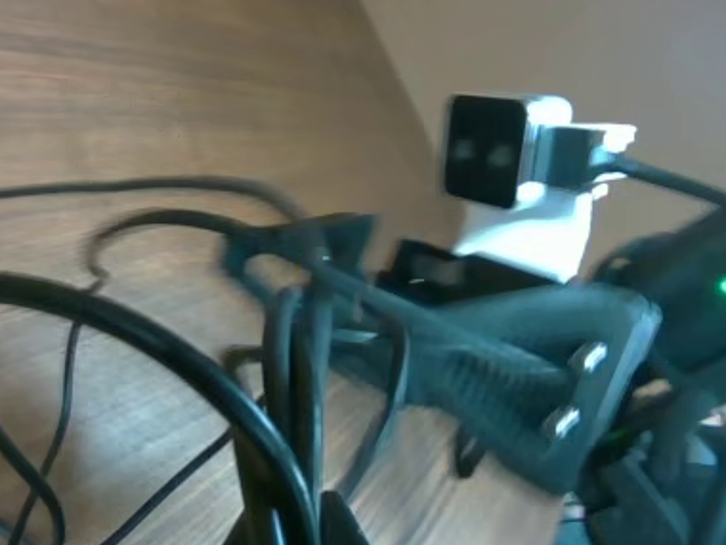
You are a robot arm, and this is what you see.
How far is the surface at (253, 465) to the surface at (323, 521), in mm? around 12 mm
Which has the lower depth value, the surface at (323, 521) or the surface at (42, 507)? the surface at (323, 521)
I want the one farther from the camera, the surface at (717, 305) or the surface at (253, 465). the surface at (717, 305)
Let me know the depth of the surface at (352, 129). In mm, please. around 670 mm
